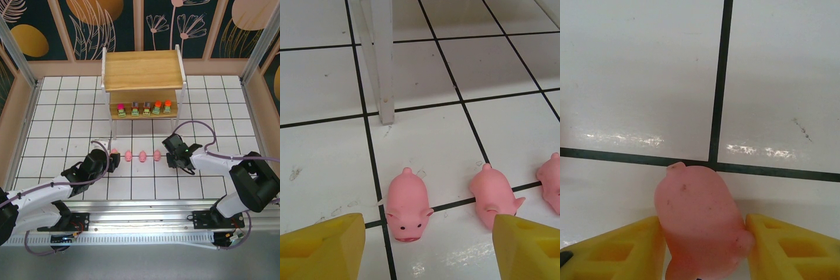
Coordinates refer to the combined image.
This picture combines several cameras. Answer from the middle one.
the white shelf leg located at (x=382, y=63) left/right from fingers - Left: 3 cm.
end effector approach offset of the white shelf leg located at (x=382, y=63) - 9 cm.
